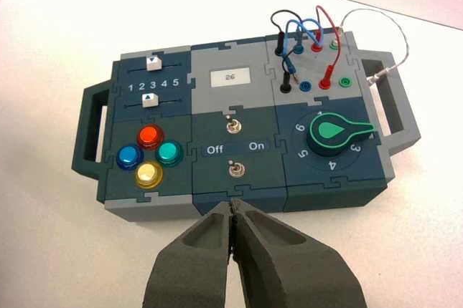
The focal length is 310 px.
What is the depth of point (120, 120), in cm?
38.0
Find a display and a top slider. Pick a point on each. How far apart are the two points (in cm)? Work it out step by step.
Display: at (230, 77), depth ≈ 38.5 cm
Top slider: at (155, 63), depth ≈ 39.6 cm
Offset in the image plane ≈ 9.8 cm
Depth offset = 39.6 − 38.5 = 1.1 cm
Straight-line distance = √(offset in the image plane² + depth offset²) = √(9.8² + 1.1²) = 9.9 cm
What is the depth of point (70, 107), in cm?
51.2
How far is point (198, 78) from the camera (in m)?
0.390
